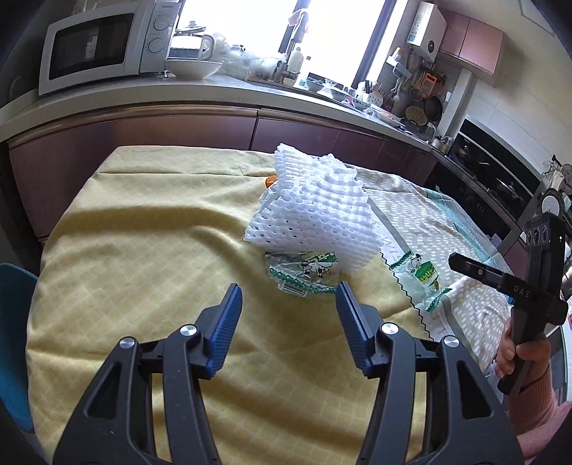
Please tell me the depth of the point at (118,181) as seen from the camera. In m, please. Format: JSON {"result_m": 0.205}
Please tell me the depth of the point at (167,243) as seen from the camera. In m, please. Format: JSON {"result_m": 0.174}
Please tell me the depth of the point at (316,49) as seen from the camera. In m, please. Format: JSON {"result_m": 1.071}
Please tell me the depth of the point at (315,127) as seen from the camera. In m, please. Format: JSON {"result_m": 0.668}
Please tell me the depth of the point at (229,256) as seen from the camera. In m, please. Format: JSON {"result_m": 0.186}
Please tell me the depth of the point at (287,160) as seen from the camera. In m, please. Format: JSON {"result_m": 0.199}
